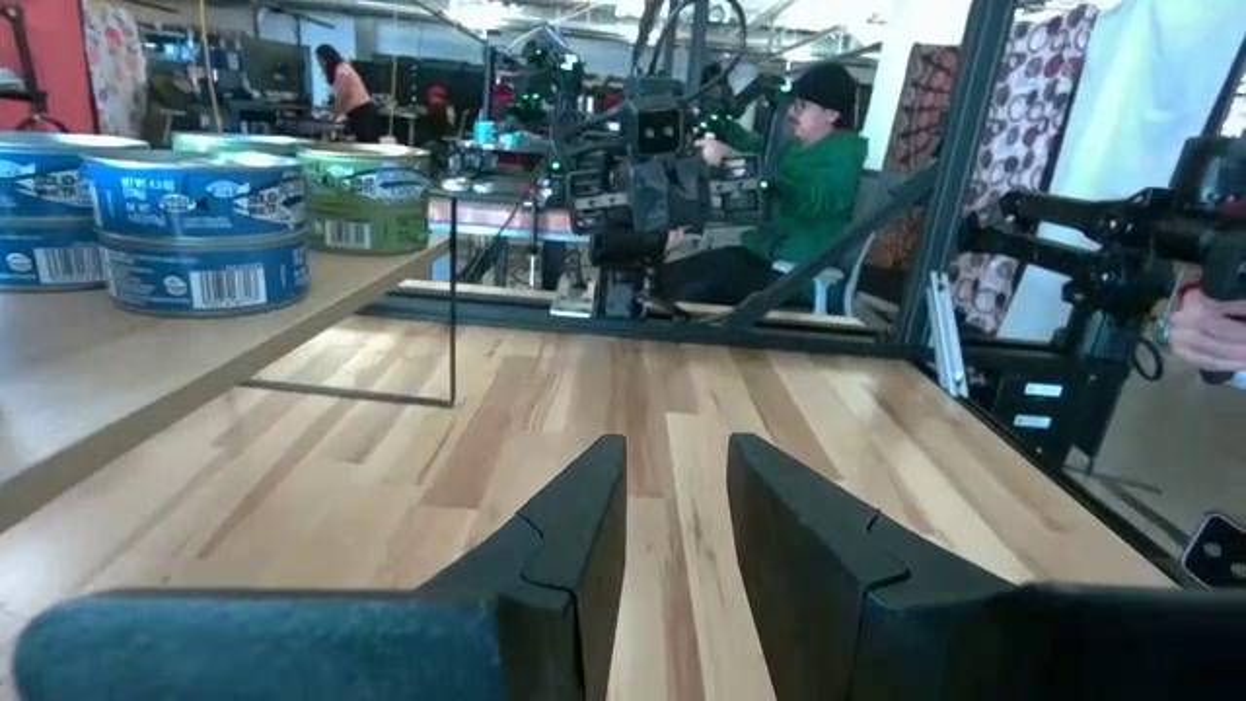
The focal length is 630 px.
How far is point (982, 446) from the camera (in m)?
0.53
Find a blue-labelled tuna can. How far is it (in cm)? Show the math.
Pixel: (49, 256)
Edges: (50, 223), (51, 289)
Size in pixels = sqrt((51 - 50)^2 + (289 - 223)^2) = 66 px
True size ≈ 3.1 cm
Depth = focal length * true size / size in pixels = 630 * 3.1 / 66 = 29.6 cm
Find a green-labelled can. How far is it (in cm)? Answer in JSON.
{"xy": [365, 176], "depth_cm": 40.3}
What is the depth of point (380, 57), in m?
3.77
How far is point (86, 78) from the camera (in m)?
3.79
